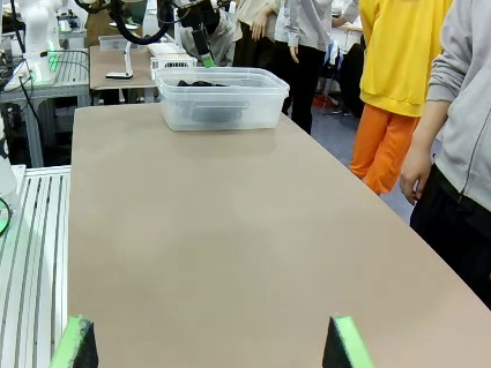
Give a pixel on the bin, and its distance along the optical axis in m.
[222, 98], 0.976m
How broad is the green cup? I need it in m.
Not in view
